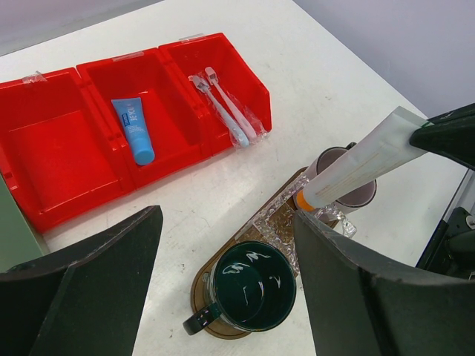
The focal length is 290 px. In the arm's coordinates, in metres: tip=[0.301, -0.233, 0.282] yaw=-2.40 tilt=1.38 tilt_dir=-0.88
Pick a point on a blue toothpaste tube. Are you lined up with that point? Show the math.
Blue toothpaste tube: at (129, 110)
Where the gripper would land if lowered vertically: (179, 287)
Offset right in the picture: about -0.101 m
Offset up in the picture: about 0.233 m
Picture right, in the arm's axes = (cos(yaw), sin(yaw)) = (cos(-2.40), sin(-2.40)) = (-0.737, -0.675)
Picture up, in the arm's axes = (-sin(yaw), cos(yaw)) = (0.675, -0.737)
Move = offset right * picture right + offset up * picture up = -0.101 * (-0.737, -0.675) + 0.233 * (0.675, -0.737) = (0.232, -0.104) m
New position = tip + move = (0.301, -0.233) + (0.232, -0.104) = (0.533, -0.337) m
Distance to move = sqrt(0.232^2 + (-0.104)^2) = 0.254 m
Lined up (within 0.02 m)? 0.254 >= 0.02, so no
